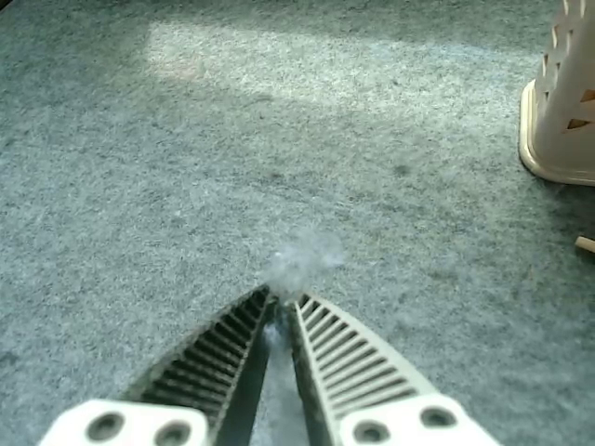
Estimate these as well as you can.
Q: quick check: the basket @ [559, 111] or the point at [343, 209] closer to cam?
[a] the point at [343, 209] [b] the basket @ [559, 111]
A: b
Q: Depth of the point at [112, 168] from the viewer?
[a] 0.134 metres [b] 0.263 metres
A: b
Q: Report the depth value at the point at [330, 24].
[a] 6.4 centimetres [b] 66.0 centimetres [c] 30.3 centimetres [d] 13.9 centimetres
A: c
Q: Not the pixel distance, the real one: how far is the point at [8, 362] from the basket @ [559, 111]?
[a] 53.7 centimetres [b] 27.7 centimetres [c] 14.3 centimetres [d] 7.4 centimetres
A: b
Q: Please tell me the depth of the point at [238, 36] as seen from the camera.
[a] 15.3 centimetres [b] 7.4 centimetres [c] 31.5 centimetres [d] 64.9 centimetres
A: c
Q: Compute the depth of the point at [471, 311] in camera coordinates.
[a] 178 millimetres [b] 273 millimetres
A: a
